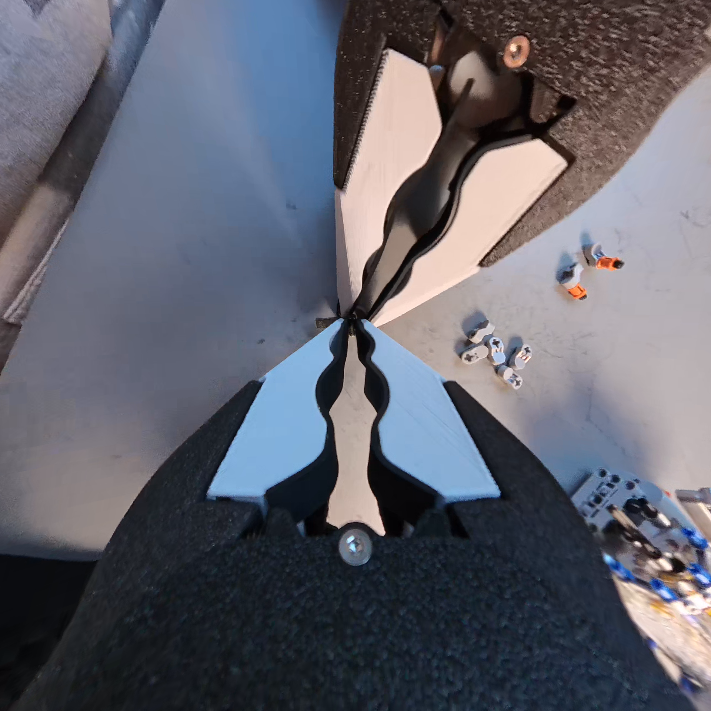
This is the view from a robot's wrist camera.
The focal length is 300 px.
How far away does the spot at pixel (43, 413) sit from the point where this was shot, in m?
0.145 m

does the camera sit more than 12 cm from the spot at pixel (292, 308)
yes

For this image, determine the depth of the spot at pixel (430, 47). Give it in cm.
8.5 cm

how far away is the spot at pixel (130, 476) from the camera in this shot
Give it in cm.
15.2 cm

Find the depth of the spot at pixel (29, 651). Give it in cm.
13.1 cm

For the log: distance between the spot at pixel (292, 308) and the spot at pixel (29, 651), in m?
0.192 m

